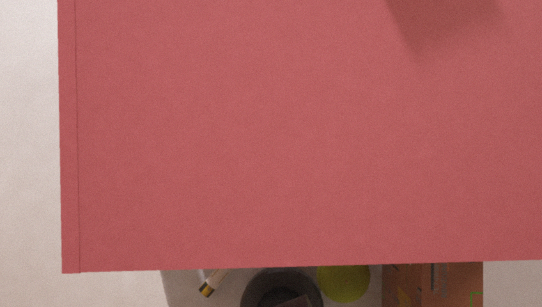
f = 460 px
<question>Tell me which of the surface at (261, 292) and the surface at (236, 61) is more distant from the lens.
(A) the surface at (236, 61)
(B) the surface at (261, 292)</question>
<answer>B</answer>
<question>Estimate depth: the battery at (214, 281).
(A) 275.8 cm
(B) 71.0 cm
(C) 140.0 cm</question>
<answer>B</answer>
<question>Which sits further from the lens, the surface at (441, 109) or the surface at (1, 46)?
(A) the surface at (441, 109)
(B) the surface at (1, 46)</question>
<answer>B</answer>
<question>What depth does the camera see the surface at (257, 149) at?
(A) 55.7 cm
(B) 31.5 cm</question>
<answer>B</answer>
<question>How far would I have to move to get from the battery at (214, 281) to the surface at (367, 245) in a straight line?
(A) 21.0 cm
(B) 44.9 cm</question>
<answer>B</answer>
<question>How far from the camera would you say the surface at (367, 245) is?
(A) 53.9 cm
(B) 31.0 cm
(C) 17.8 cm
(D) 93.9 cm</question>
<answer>B</answer>
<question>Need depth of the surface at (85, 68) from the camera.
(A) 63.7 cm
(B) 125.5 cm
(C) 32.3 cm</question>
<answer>C</answer>
